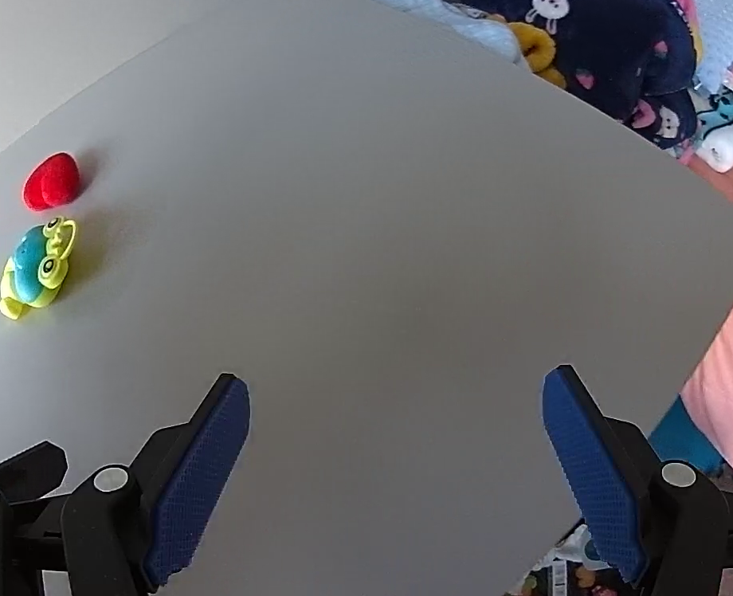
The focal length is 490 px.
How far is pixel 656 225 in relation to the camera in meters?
0.225

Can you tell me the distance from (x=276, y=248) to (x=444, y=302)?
0.092 meters

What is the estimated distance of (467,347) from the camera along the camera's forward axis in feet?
0.690

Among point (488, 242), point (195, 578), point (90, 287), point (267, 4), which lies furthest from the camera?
point (267, 4)

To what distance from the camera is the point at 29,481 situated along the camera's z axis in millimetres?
124

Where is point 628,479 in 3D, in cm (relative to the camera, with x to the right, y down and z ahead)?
(4.5, 3.3, 7.3)

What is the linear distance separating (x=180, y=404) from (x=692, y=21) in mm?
590

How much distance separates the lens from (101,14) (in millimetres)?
341

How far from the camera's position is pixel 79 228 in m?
0.283

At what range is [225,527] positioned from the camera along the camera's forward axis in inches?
7.28

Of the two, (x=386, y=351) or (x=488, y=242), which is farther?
(x=488, y=242)

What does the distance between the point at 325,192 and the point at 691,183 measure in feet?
0.704

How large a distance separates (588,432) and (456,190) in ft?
0.616

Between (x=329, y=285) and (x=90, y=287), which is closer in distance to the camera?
(x=329, y=285)

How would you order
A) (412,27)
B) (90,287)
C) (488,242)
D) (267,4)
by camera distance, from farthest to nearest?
1. (267,4)
2. (412,27)
3. (90,287)
4. (488,242)

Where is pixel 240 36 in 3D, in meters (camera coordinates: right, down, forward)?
(-0.114, -0.226, 0.374)

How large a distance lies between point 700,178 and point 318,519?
0.274 m

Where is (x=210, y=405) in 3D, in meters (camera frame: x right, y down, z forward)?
(-0.034, 0.024, 0.103)

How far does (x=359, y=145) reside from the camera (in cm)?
28.2

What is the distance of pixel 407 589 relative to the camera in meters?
0.165

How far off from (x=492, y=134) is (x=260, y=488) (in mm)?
228

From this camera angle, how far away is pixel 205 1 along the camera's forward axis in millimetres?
399
